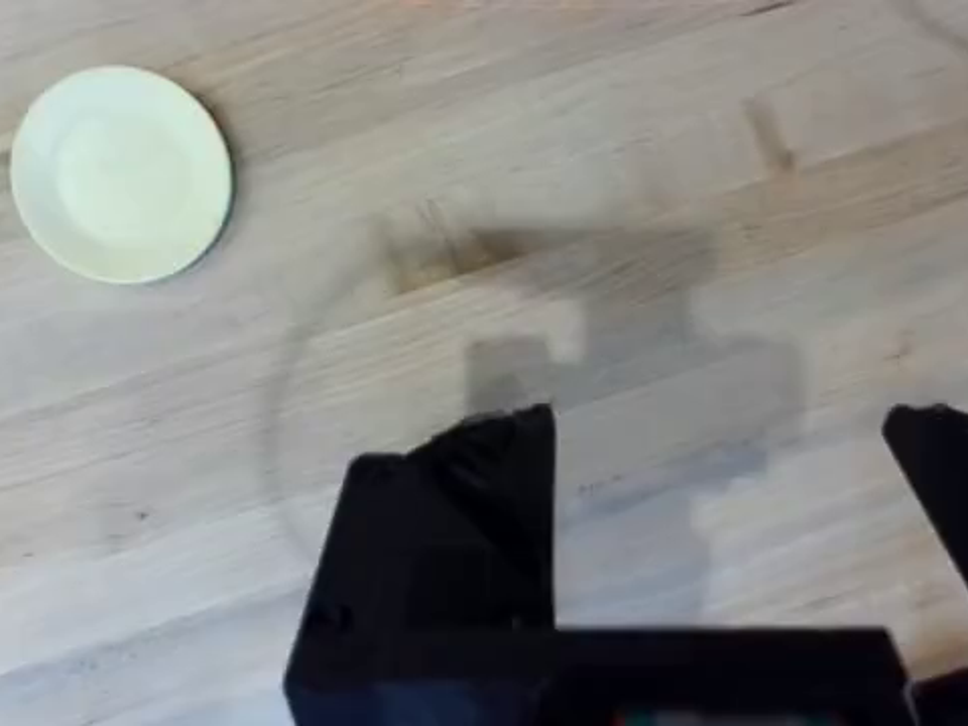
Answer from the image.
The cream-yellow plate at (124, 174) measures 12.0 cm across.
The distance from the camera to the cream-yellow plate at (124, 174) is 40.0 cm.
